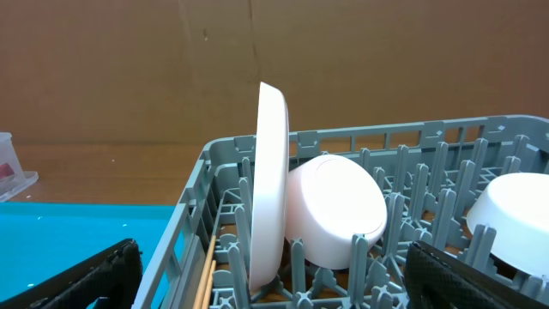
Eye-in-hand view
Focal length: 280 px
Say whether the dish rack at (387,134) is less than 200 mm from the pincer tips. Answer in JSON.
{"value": false}
